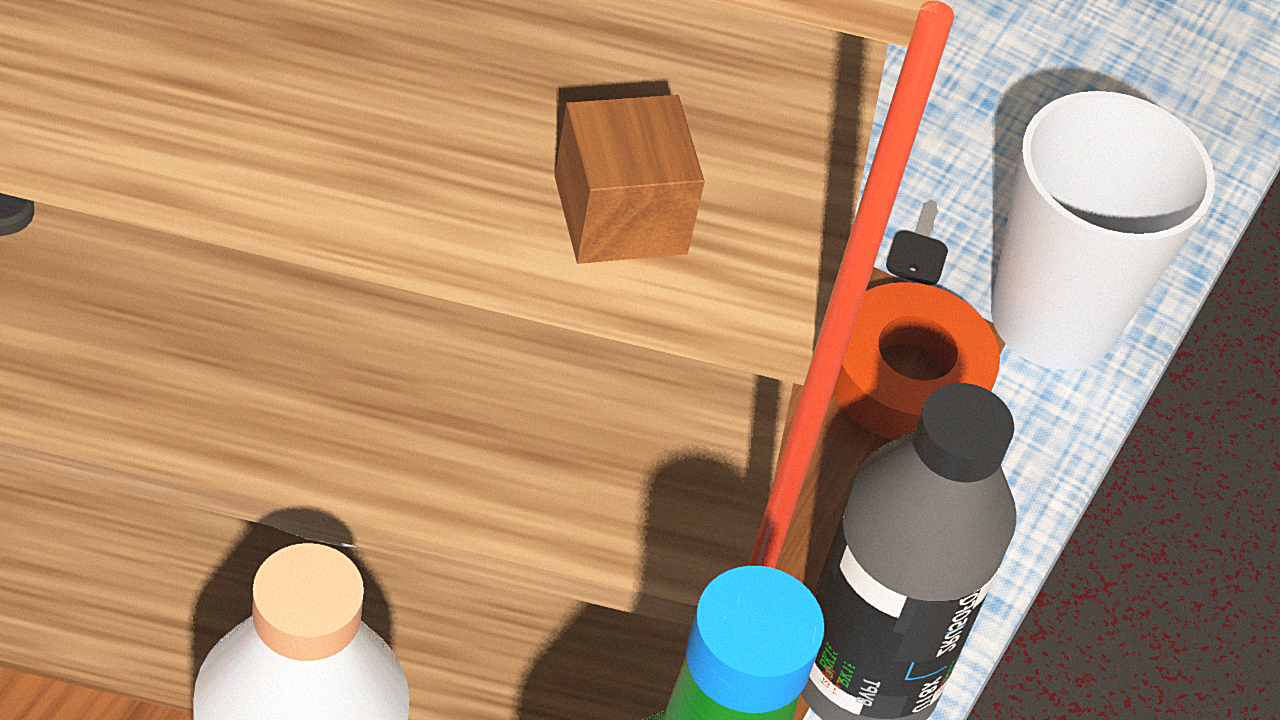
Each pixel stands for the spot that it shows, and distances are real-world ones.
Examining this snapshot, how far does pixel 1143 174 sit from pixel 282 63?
0.43 m

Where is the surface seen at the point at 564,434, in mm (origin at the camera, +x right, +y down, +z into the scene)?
(-24, 24, 822)

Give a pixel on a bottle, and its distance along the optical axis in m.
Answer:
[914, 560], 0.846 m

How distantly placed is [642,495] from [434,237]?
0.494 feet

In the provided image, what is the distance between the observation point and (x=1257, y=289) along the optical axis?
2242 mm

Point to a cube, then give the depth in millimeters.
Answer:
[628,178], 674 millimeters

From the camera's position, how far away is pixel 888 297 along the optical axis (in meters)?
1.04

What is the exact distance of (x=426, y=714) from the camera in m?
0.90

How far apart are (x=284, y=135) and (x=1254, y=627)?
1467mm

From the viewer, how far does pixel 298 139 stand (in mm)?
708

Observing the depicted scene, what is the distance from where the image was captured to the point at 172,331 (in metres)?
0.83

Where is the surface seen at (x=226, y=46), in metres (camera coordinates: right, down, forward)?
(-0.116, -0.088, 0.725)

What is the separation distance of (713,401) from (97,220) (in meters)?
0.21

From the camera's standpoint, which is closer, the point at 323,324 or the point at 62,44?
the point at 62,44

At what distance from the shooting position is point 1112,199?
1044 mm

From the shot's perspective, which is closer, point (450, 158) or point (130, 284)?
point (450, 158)

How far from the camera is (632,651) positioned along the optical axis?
3.051 feet

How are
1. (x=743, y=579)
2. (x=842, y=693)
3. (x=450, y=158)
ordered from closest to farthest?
(x=743, y=579) → (x=450, y=158) → (x=842, y=693)

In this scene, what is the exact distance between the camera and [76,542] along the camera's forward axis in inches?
36.47
